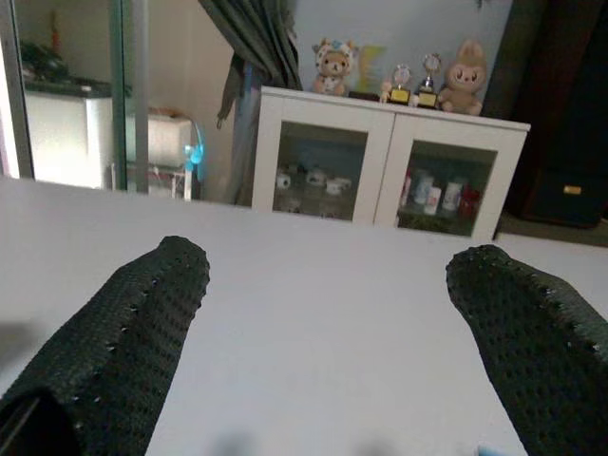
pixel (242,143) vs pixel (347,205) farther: Pixel (242,143)
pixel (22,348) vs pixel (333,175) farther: Pixel (333,175)
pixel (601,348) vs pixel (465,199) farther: Pixel (465,199)
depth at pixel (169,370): 8.1 centimetres
